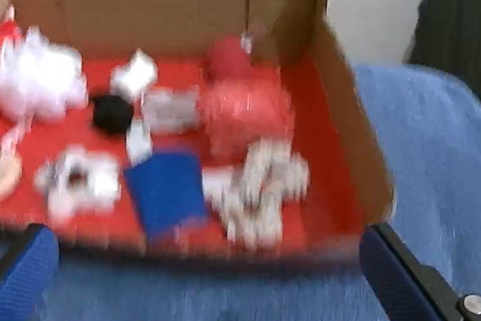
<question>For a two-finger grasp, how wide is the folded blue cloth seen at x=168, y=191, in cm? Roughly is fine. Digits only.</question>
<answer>5</answer>
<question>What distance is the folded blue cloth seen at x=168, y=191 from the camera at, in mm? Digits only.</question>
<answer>233</answer>
